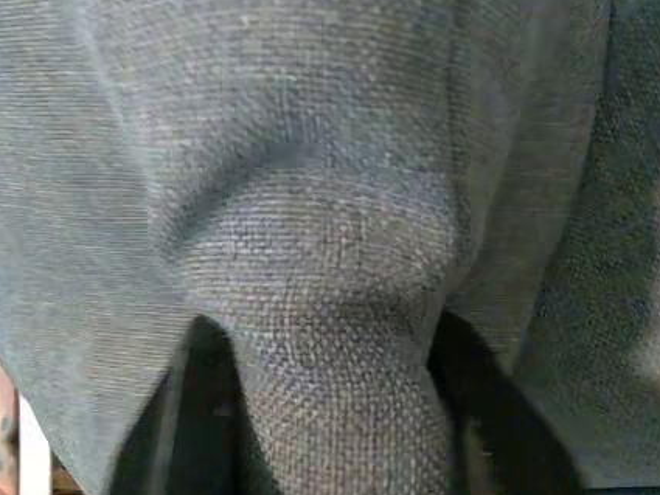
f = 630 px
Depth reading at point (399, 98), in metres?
around 0.065 m
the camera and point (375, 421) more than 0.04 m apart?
yes
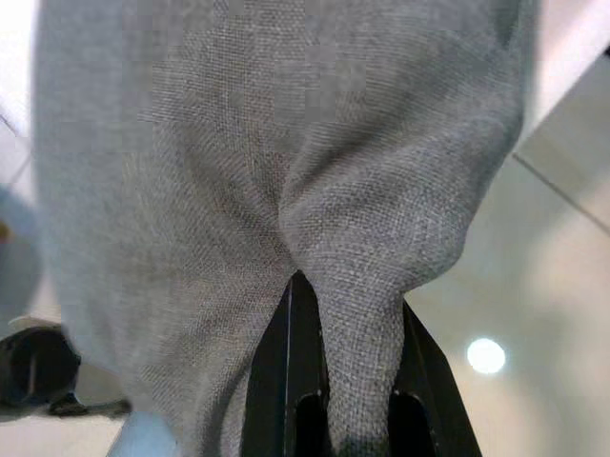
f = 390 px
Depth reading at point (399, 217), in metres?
around 0.072 m
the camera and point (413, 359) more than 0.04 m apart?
yes
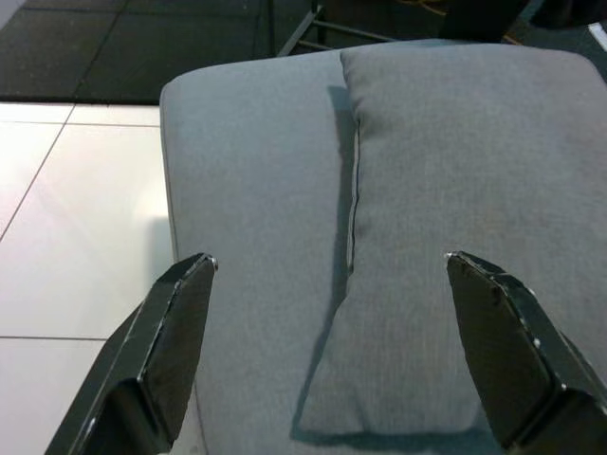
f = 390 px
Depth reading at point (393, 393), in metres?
around 0.214 m
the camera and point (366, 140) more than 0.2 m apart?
yes
